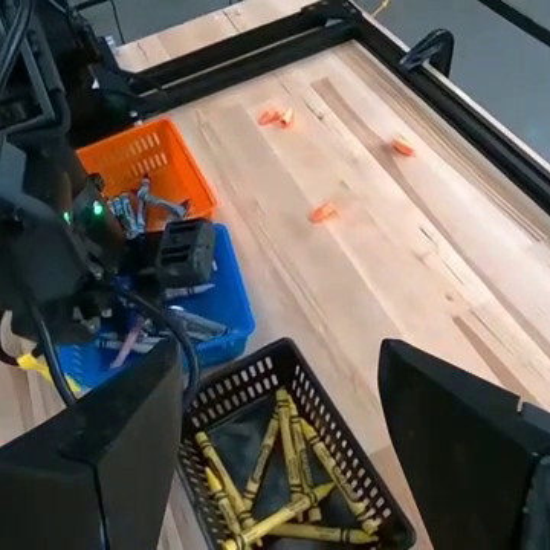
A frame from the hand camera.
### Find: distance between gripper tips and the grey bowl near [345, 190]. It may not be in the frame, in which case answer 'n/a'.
n/a

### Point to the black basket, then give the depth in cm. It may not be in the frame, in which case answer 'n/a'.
[286, 445], 36.3 centimetres

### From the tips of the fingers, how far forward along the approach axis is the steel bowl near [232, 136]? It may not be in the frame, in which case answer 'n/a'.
n/a

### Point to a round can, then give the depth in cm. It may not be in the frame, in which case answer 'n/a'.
n/a

